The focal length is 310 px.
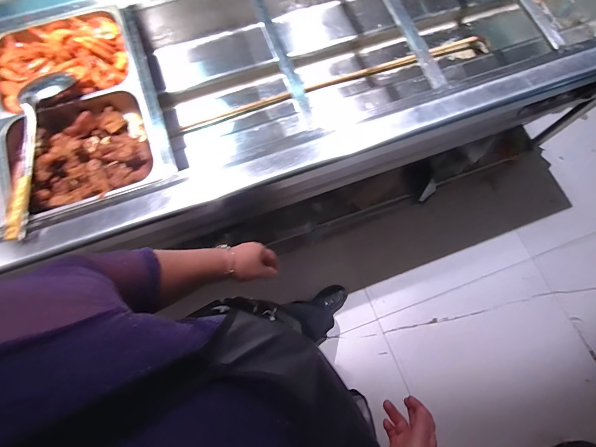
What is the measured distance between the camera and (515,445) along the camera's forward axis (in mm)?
1184

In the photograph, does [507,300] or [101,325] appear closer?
[101,325]

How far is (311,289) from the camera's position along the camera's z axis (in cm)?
129.3

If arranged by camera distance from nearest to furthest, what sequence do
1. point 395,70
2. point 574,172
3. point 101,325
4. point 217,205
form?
point 101,325, point 217,205, point 395,70, point 574,172

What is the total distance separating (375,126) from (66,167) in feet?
2.233

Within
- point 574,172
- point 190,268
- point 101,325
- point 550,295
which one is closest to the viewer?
point 101,325

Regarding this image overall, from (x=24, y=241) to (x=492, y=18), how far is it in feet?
4.752

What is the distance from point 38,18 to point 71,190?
1.534 feet

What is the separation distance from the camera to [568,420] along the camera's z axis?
1183mm

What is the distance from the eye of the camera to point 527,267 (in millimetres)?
1418

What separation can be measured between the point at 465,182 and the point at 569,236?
0.528m

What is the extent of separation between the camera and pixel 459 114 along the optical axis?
2.348ft

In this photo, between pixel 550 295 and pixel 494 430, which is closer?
pixel 494 430

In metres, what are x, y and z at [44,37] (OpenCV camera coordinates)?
(-0.608, -0.446, 0.750)

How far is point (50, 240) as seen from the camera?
0.606 meters

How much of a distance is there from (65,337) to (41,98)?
2.262 ft

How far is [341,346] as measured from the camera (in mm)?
1302

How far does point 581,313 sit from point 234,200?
156.6 centimetres

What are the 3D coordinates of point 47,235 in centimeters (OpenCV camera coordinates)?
(-49.4, 2.4, 61.2)

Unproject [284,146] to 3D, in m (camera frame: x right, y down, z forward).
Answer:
(-0.031, -0.172, 0.699)

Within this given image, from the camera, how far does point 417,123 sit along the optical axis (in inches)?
27.17

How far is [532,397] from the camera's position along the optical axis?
122.9 cm
